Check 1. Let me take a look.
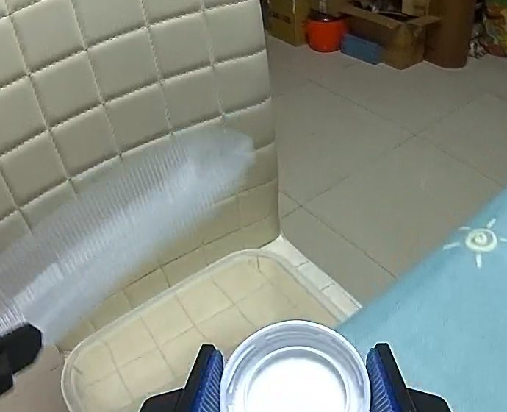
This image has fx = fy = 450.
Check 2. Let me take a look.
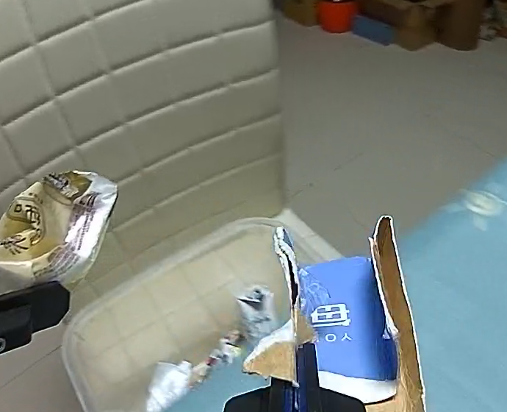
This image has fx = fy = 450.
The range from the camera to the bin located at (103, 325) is 44.4 cm.
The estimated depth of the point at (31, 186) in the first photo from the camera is 44.0 cm.
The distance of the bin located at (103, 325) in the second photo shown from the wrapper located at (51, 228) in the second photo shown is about 31.0 cm.
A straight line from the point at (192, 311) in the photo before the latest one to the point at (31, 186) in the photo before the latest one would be 22.3 cm long.
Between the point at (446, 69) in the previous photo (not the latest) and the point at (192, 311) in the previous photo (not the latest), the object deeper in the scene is the point at (446, 69) in the previous photo (not the latest).
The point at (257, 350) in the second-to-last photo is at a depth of 12.5 cm.
